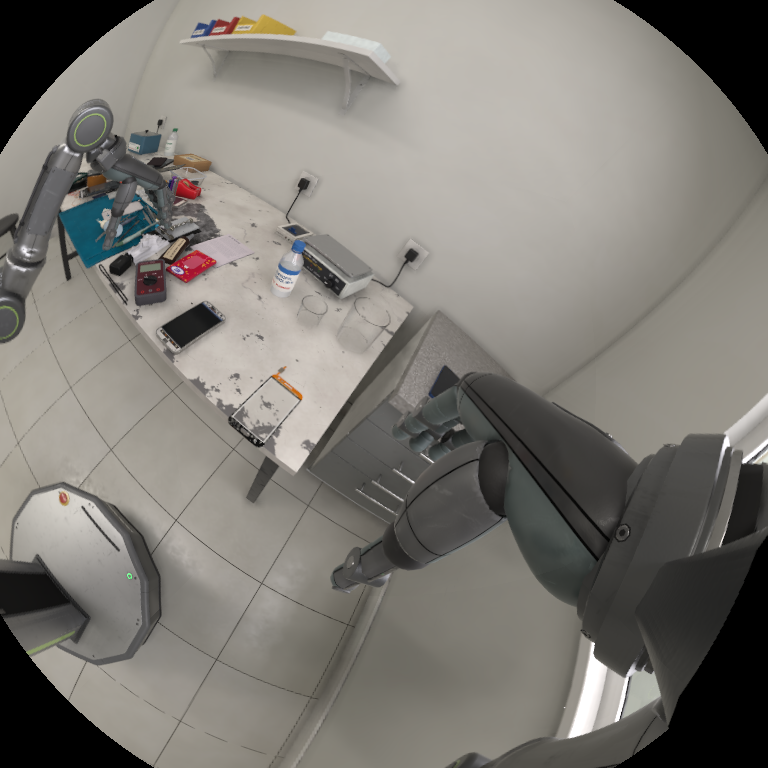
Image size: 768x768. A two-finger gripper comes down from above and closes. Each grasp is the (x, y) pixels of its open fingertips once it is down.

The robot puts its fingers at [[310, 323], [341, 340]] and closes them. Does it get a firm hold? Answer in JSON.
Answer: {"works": false, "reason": "finger_hits_object"}

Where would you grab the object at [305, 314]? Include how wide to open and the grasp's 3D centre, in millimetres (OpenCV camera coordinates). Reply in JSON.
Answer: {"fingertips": [[292, 310], [323, 327]], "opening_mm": 82, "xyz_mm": [-175, -149, 590]}

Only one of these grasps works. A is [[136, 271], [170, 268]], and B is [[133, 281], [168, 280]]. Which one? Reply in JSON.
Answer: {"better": "B", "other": "off_balance"}

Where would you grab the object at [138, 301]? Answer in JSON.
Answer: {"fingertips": [[132, 285], [168, 279]]}

